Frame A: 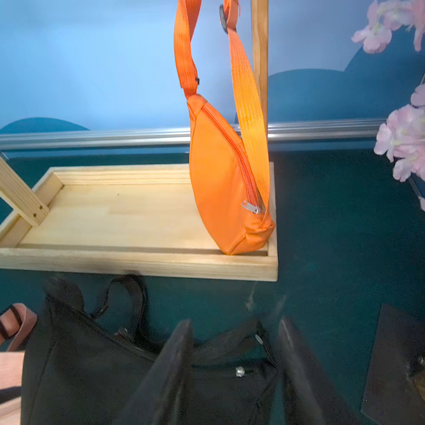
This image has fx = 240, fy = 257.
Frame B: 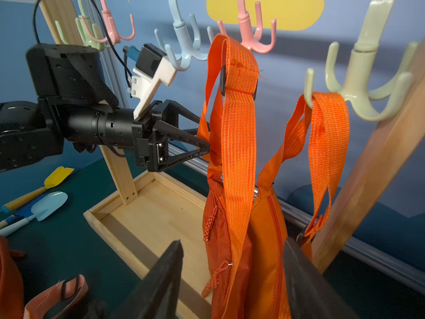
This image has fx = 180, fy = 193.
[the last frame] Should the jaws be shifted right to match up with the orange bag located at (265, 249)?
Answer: yes
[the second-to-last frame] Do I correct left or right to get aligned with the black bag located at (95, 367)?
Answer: Left for the black bag located at (95, 367).
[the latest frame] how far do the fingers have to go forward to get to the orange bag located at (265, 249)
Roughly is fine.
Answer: The orange bag located at (265, 249): 20 cm.
